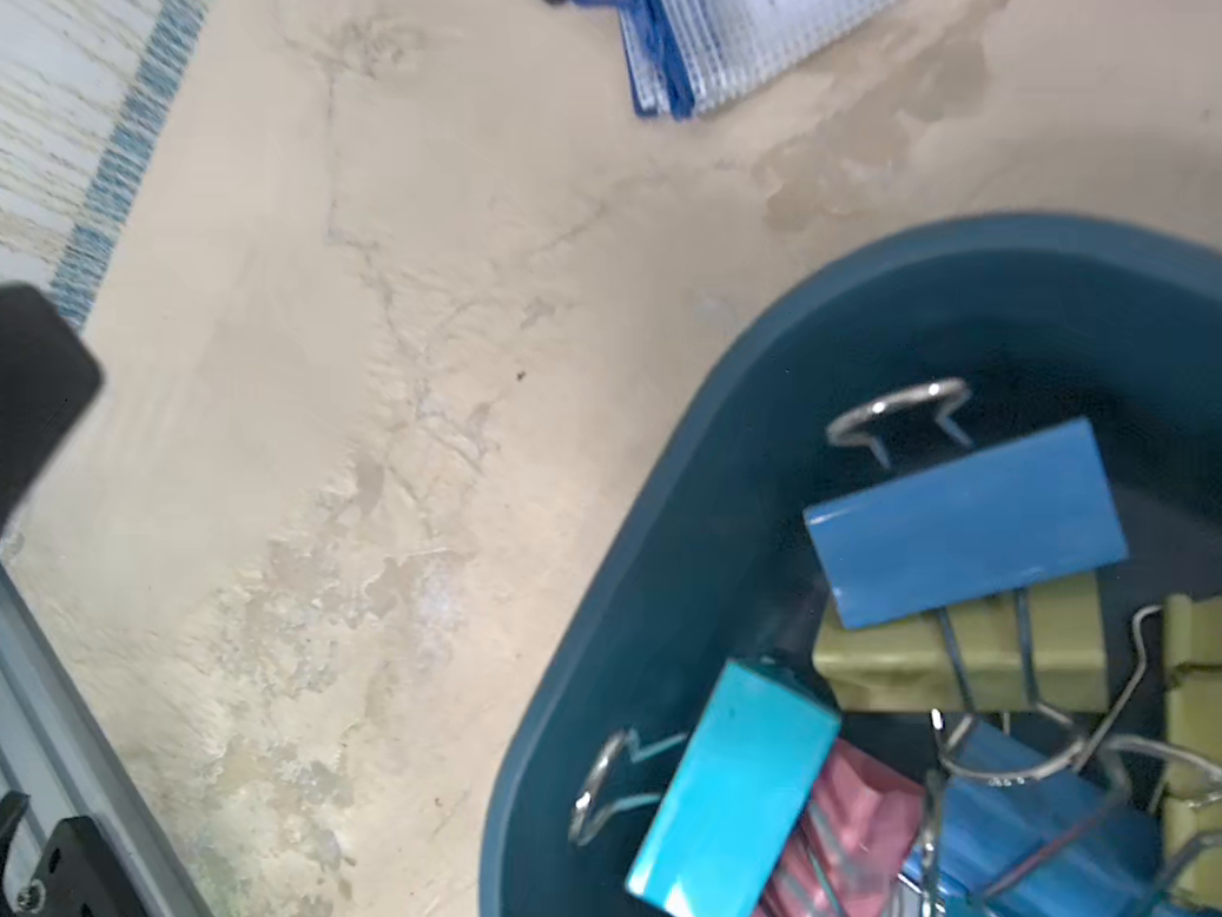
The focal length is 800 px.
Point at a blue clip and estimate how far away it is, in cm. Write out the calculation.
Position in the image: (1002, 521)
Opposite edges: (944, 464), (986, 595)
Size in the image = sqrt((986 - 944)^2 + (595 - 464)^2) = 138 px
Actual size: about 2.4 cm
Distance = focal length * actual size / size in the image = 800 * 2.4 / 138 = 13.9 cm
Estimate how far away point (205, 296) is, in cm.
34.0
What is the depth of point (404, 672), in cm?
25.6
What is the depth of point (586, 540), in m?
0.225
